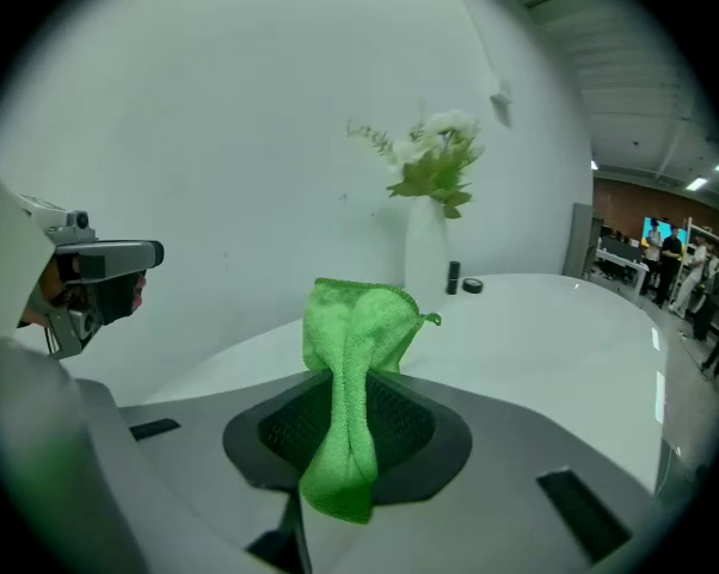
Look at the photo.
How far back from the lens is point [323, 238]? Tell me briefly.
About 13.5 inches from the camera.
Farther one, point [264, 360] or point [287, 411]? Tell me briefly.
Point [264, 360] is further away.
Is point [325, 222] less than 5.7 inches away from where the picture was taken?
No.
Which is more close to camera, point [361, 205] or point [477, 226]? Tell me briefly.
Closer: point [361, 205]
